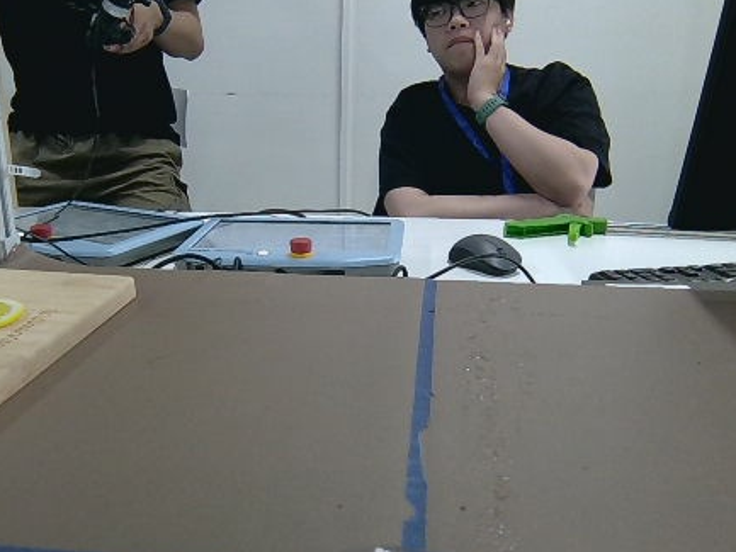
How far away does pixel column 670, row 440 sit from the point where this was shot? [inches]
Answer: Roughly 16.4 inches from the viewpoint.
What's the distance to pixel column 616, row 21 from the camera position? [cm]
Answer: It's about 241.8 centimeters away.
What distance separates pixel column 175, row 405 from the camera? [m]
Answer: 0.440 meters or so.
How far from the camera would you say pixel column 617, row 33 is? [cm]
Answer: It's 242.8 centimeters away.
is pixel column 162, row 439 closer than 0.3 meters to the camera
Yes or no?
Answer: No
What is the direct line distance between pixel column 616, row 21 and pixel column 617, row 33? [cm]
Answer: That's roughly 3.4 centimeters.
